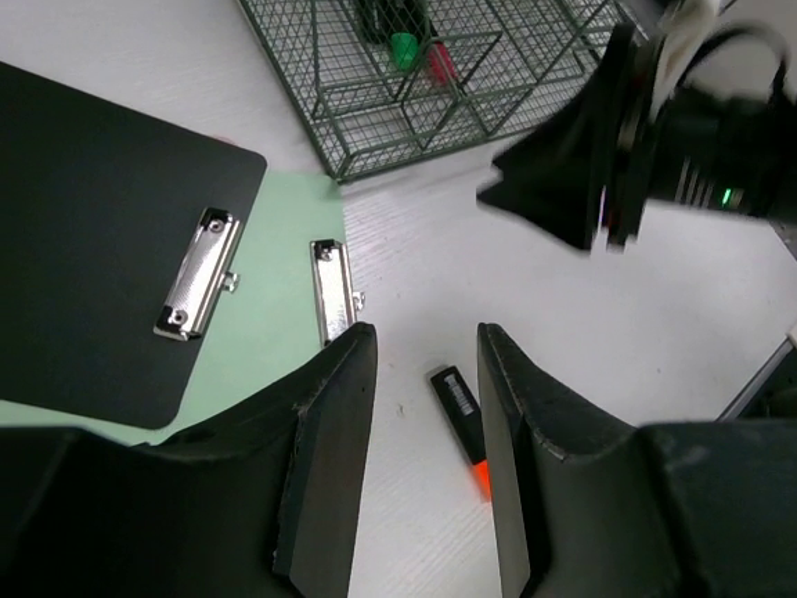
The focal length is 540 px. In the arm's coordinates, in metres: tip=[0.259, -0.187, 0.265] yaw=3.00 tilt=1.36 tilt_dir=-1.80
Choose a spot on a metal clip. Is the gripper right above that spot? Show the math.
Metal clip: pixel (204, 276)
Where the gripper would land: (289, 452)
Gap right in the picture ~ -0.074 m
Gap up in the picture ~ 0.112 m
Picture right, in the arm's axes = (cos(yaw), sin(yaw)) = (cos(3.00), sin(3.00)) = (-0.990, 0.141)
Picture up, in the arm's axes = (-sin(yaw), cos(yaw)) = (-0.141, -0.990)
Move = gap right * picture right + gap up * picture up = -0.074 * (-0.990, 0.141) + 0.112 * (-0.141, -0.990) = (0.057, -0.121) m
Target = tip + move = (0.259, -0.187) + (0.057, -0.121) = (0.316, -0.308) m
Length of the move = sqrt(0.057**2 + (-0.121)**2) = 0.134 m
Lined up (within 0.02 m)? 0.134 >= 0.02, so no
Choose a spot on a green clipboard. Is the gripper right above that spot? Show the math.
Green clipboard: pixel (263, 334)
Where the gripper would land: (289, 452)
Gap right in the picture ~ -0.028 m
Gap up in the picture ~ 0.079 m
Picture right, in the arm's axes = (cos(yaw), sin(yaw)) = (cos(3.00), sin(3.00)) = (-0.990, 0.141)
Picture up, in the arm's axes = (-sin(yaw), cos(yaw)) = (-0.141, -0.990)
Move = gap right * picture right + gap up * picture up = -0.028 * (-0.990, 0.141) + 0.079 * (-0.141, -0.990) = (0.017, -0.082) m
Target = tip + move = (0.259, -0.187) + (0.017, -0.082) = (0.276, -0.269) m
Length of the move = sqrt(0.017**2 + (-0.082)**2) = 0.084 m
Lined up (within 0.02 m)? 0.084 >= 0.02, so no
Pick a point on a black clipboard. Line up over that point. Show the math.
Black clipboard: pixel (108, 186)
Where the gripper would land: (289, 452)
Gap right in the picture ~ -0.146 m
Gap up in the picture ~ 0.169 m
Picture right, in the arm's axes = (cos(yaw), sin(yaw)) = (cos(3.00), sin(3.00)) = (-0.990, 0.141)
Picture up, in the arm's axes = (-sin(yaw), cos(yaw)) = (-0.141, -0.990)
Move = gap right * picture right + gap up * picture up = -0.146 * (-0.990, 0.141) + 0.169 * (-0.141, -0.990) = (0.121, -0.188) m
Target = tip + move = (0.259, -0.187) + (0.121, -0.188) = (0.380, -0.375) m
Length of the move = sqrt(0.121**2 + (-0.188)**2) = 0.224 m
Lined up already (within 0.02 m)? 0.224 >= 0.02, so no
